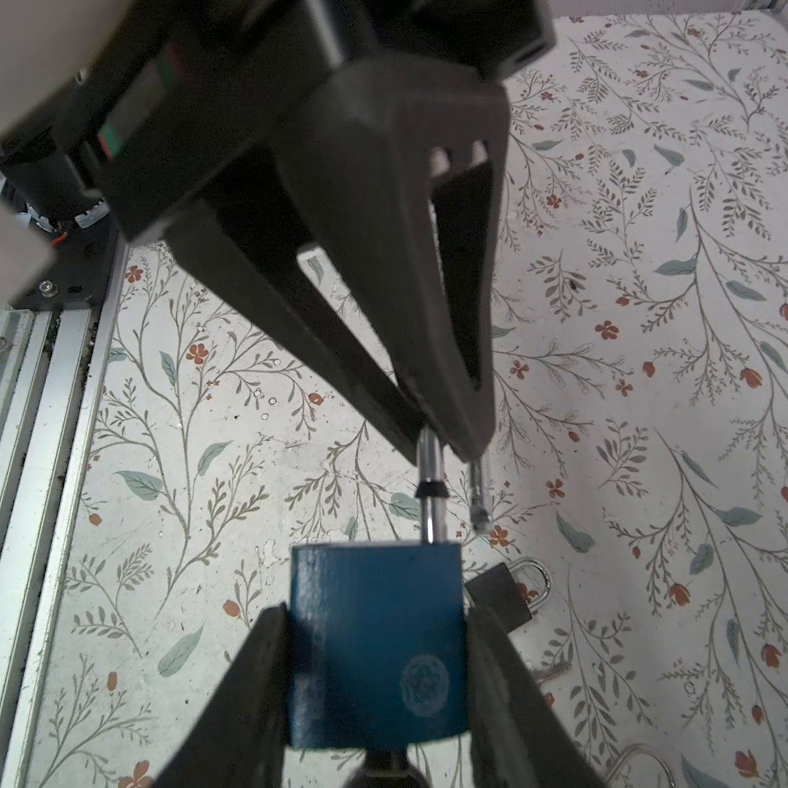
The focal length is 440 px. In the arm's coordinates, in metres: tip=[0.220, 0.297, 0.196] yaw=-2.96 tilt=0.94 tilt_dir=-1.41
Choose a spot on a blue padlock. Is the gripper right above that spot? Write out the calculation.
Blue padlock: pixel (377, 655)
Spot straight below the gripper: (367, 626)
Offset right in the picture ≈ 0.000 m
Offset up in the picture ≈ -0.003 m
Picture right, in the arm's axes = (cos(yaw), sin(yaw)) = (cos(-2.96), sin(-2.96)) = (-0.984, -0.181)
Picture up, in the arm's axes = (-sin(yaw), cos(yaw)) = (0.181, -0.984)
Move = offset right × picture right + offset up × picture up = 0.000 × (-0.984, -0.181) + (-0.003) × (0.181, -0.984) = (-0.001, 0.003) m
Target = tip + move = (0.220, 0.297) + (-0.001, 0.003) = (0.219, 0.300) m
Length of the move = √((-0.001)² + 0.003²) = 0.003 m
Lined up (within 0.02 m)? 0.003 < 0.02, so yes
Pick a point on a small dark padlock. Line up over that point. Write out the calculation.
Small dark padlock: pixel (503, 593)
Spot straight below the gripper: (367, 626)
Offset right in the picture ≈ 0.078 m
Offset up in the picture ≈ 0.015 m
Picture right, in the arm's axes = (cos(yaw), sin(yaw)) = (cos(-2.96), sin(-2.96)) = (-0.984, -0.181)
Picture up, in the arm's axes = (-sin(yaw), cos(yaw)) = (0.181, -0.984)
Move = offset right × picture right + offset up × picture up = 0.078 × (-0.984, -0.181) + 0.015 × (0.181, -0.984) = (-0.074, -0.029) m
Target = tip + move = (0.220, 0.297) + (-0.074, -0.029) = (0.146, 0.268) m
Length of the move = √((-0.074)² + (-0.029)²) = 0.079 m
Lined up to begin with (within 0.02 m)? 0.079 ≥ 0.02, so no
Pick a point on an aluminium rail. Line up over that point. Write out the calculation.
Aluminium rail: pixel (26, 478)
Spot straight below the gripper: (367, 626)
Offset right in the picture ≈ -0.226 m
Offset up in the picture ≈ 0.083 m
Picture right, in the arm's axes = (cos(yaw), sin(yaw)) = (cos(-2.96), sin(-2.96)) = (-0.984, -0.181)
Picture up, in the arm's axes = (-sin(yaw), cos(yaw)) = (0.181, -0.984)
Move = offset right × picture right + offset up × picture up = -0.226 × (-0.984, -0.181) + 0.083 × (0.181, -0.984) = (0.237, -0.041) m
Target = tip + move = (0.220, 0.297) + (0.237, -0.041) = (0.457, 0.256) m
Length of the move = √(0.237² + (-0.041)²) = 0.241 m
Lined up to begin with (within 0.02 m)? 0.241 ≥ 0.02, so no
